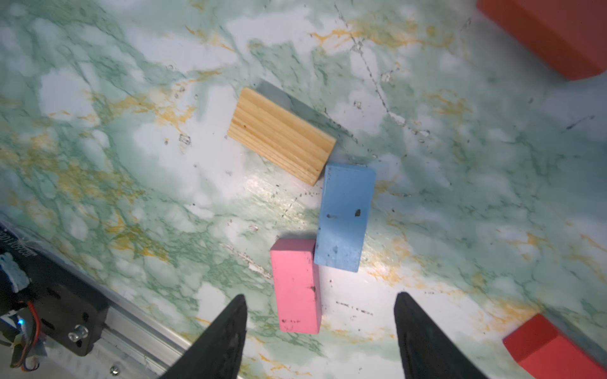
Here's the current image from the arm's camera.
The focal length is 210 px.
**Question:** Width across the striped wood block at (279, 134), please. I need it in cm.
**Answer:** 2.9

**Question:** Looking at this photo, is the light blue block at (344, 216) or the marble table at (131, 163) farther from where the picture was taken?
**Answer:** marble table

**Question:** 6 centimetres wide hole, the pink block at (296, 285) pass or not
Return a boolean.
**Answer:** True

